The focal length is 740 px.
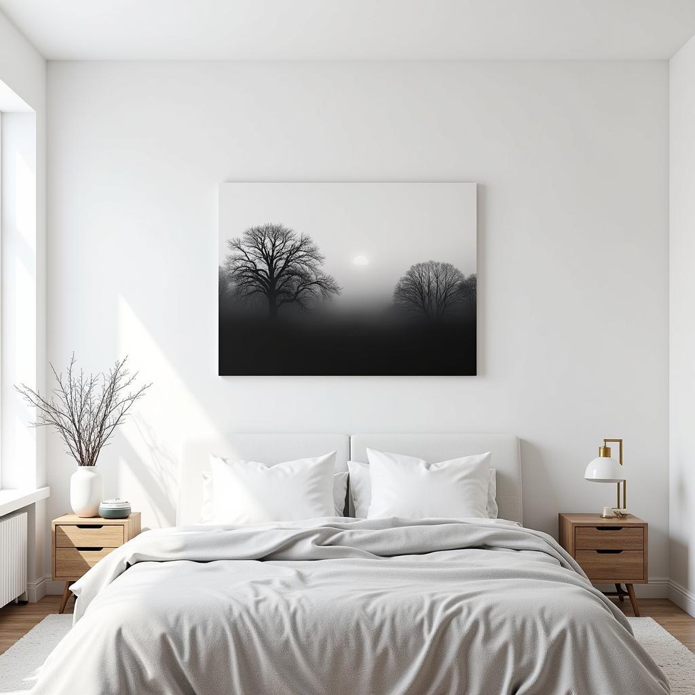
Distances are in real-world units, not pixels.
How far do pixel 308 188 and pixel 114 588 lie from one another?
8.21 feet

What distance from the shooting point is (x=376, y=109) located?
14.5 ft

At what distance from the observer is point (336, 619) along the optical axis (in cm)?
248

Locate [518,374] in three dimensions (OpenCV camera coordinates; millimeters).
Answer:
(1017, 159, 4406)

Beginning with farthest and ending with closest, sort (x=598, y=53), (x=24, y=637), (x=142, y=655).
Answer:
(x=598, y=53), (x=24, y=637), (x=142, y=655)

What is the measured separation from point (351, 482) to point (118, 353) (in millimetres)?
1576

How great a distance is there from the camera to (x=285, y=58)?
4395 millimetres

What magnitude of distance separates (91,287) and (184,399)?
2.83 feet

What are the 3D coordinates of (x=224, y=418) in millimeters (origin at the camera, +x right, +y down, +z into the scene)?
(-731, 421, 4402)

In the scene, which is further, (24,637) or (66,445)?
(66,445)

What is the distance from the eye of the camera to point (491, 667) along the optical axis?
94.6 inches

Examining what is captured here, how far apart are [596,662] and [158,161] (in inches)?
138

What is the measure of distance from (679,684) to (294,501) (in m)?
1.91

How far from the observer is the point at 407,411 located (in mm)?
4395

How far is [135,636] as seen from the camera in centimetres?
243

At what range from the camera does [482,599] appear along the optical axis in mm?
2562

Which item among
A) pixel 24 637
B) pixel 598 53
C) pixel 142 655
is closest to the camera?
pixel 142 655

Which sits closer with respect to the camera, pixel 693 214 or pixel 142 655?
pixel 142 655

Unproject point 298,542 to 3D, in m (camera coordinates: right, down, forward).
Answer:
(-0.20, 0.82, 3.11)

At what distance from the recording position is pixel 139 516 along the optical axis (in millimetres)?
4203

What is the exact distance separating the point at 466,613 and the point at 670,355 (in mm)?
2564

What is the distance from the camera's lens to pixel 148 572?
9.57 ft

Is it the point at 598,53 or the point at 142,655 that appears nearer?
the point at 142,655
